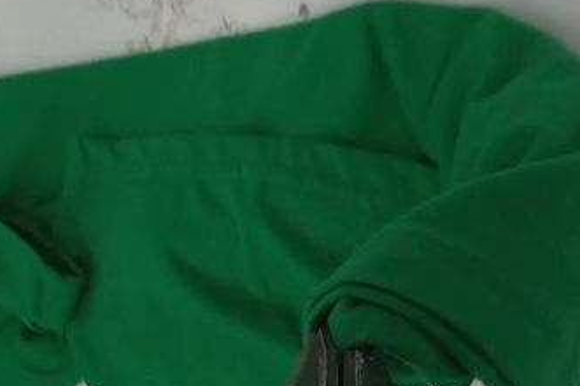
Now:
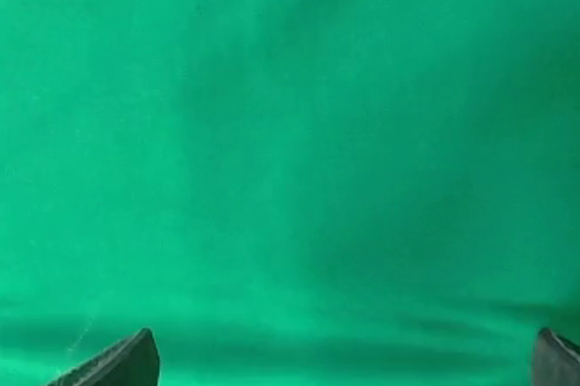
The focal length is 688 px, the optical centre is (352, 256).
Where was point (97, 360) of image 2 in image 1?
on the gripper
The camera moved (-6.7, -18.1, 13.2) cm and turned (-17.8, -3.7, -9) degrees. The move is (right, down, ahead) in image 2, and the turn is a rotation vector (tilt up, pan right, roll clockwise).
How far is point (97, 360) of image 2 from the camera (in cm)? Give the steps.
Match in image 1: it moves with the camera, so can't triangulate
Depth by eye ≈ 12.8 cm
